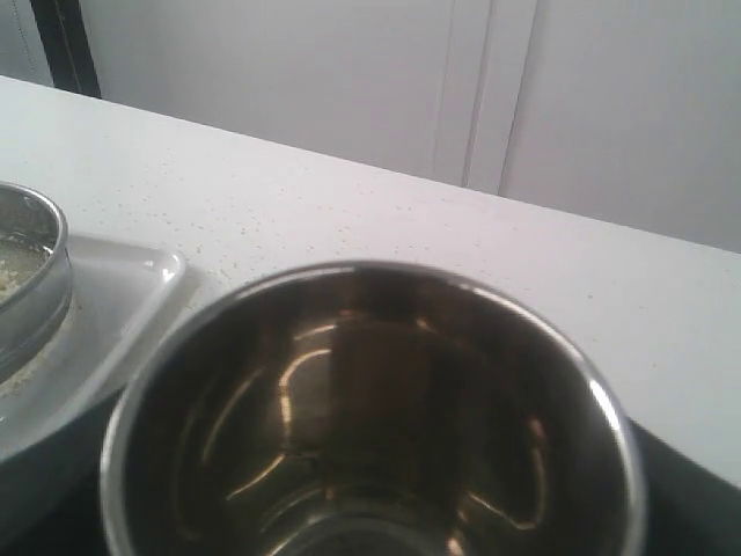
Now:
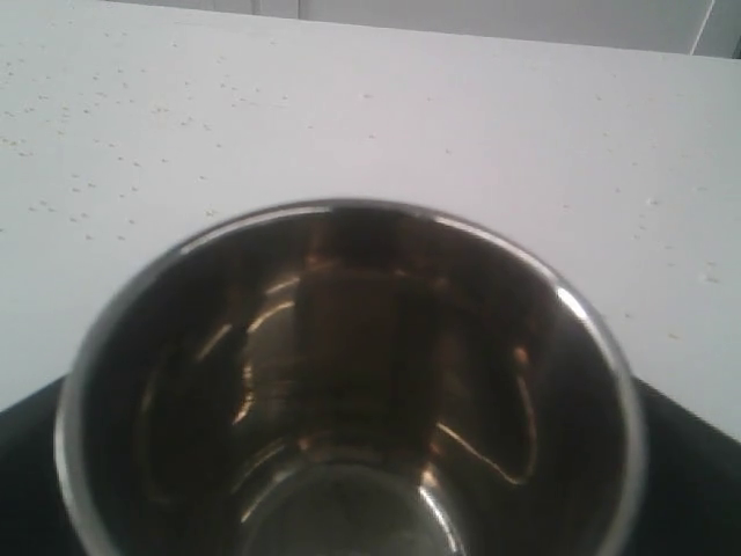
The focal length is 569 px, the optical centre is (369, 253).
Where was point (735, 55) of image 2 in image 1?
out of view
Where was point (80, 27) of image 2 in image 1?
[376, 200]
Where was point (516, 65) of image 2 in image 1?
[717, 280]
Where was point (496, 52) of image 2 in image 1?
[699, 263]
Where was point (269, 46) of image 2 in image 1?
[510, 234]
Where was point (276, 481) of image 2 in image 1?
on the gripper
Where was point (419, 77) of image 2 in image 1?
[631, 283]
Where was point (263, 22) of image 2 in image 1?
[504, 207]
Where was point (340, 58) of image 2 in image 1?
[566, 254]
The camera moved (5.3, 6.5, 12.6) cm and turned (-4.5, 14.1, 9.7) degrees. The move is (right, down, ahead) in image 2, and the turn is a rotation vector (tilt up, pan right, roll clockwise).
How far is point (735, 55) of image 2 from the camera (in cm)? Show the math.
Same point in image 1: out of view, so can't triangulate
Depth by eye ≈ 79.9 cm
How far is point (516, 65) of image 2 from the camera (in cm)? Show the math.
Same point in image 1: (717, 280)
Lens distortion: small
Without the rotation = (717, 280) rotated by (4.5, -14.1, -9.7) degrees = (544, 193)
Parallax in y = 193 − 65 = 128 px
Pixels from centre = 193 − 253 = -60 px
Depth = (focal length × move down − pixels from centre × move ahead) / parallax = (569 × 6.5 − (-60) × 12.6) / 128 = (3698.5 − (-756)) / 128 = 4454.5 / 128 = 34.8 cm
